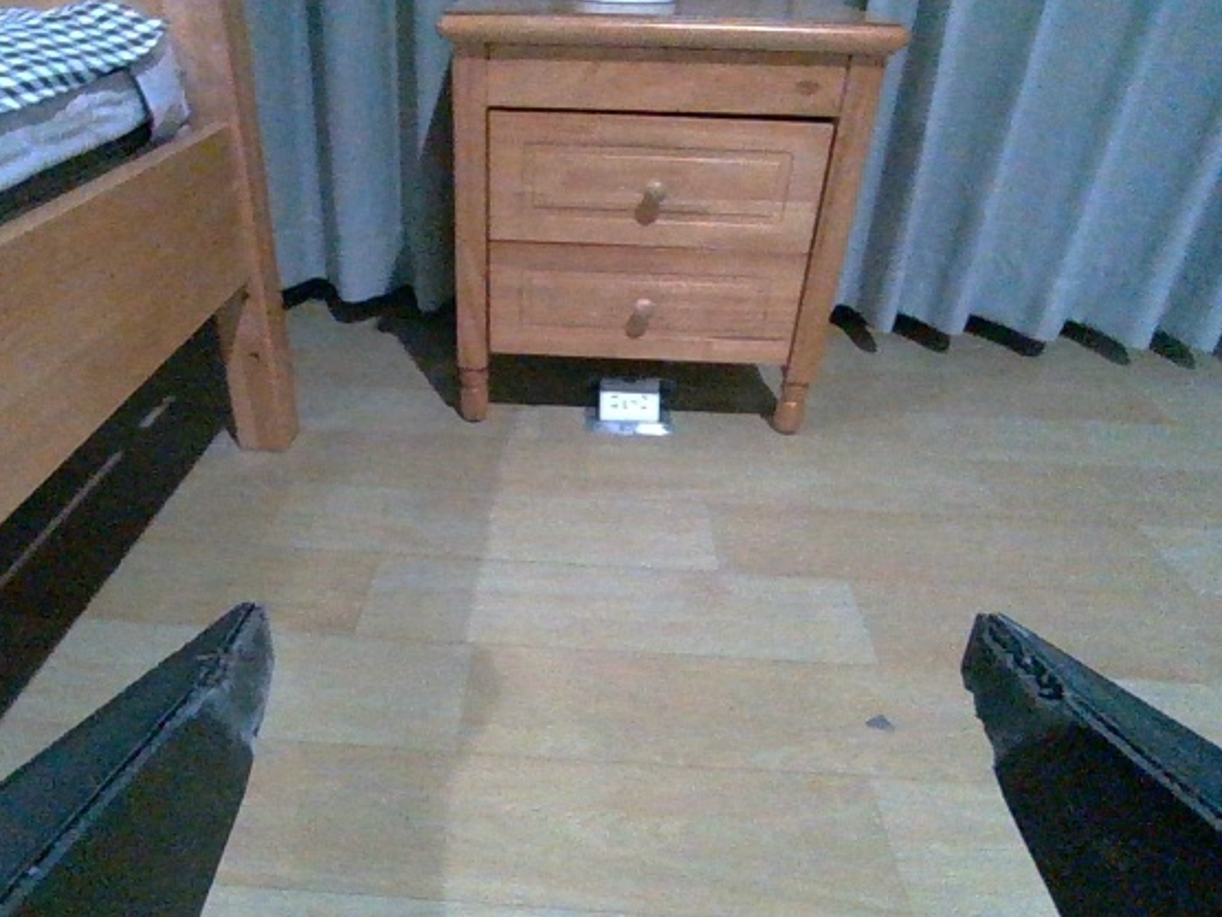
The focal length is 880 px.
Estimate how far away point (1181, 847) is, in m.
0.072
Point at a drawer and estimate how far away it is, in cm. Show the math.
Position in the image: (572, 177)
Opposite edges: (490, 173), (819, 188)
Size in the image = sqrt((819 - 490)^2 + (188 - 173)^2) = 329 px
Physical size: about 36.2 cm
Distance from the camera = focal length * physical size / size in the image = 880 * 36.2 / 329 = 96.8 cm
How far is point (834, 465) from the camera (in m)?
1.110
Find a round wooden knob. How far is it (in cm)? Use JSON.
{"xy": [636, 326], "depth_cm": 105.1}
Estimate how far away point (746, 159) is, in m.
0.948
